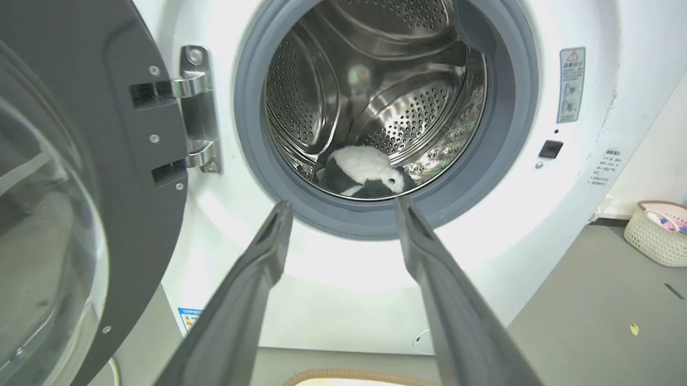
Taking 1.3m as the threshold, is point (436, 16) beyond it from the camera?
No
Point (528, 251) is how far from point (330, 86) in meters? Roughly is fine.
0.51
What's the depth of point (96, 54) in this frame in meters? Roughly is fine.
0.17
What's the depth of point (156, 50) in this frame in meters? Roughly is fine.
0.21
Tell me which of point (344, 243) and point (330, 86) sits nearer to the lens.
point (344, 243)
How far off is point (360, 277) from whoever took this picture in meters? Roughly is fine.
0.41
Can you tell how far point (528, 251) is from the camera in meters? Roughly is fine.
0.37
